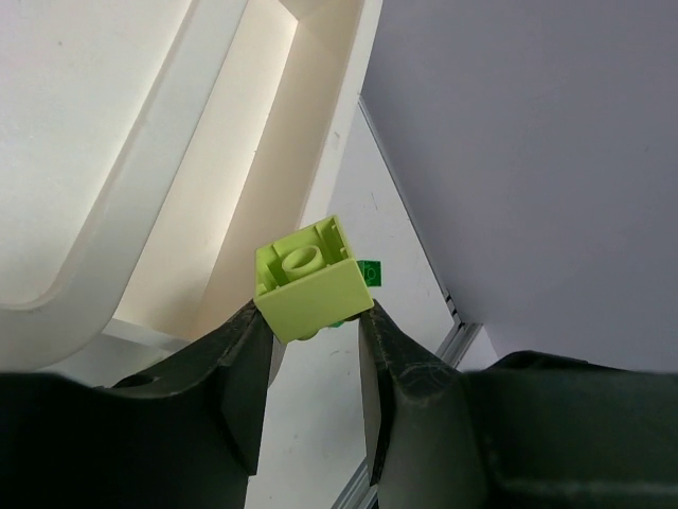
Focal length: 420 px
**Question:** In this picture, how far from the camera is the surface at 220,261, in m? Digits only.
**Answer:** 0.244

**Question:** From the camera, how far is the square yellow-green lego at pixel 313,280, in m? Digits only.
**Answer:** 0.126

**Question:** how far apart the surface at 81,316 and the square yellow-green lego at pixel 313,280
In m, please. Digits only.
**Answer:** 0.064

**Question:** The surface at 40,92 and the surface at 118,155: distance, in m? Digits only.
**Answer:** 0.024

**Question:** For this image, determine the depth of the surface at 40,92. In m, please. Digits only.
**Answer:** 0.112

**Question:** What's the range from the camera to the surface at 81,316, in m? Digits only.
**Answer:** 0.111

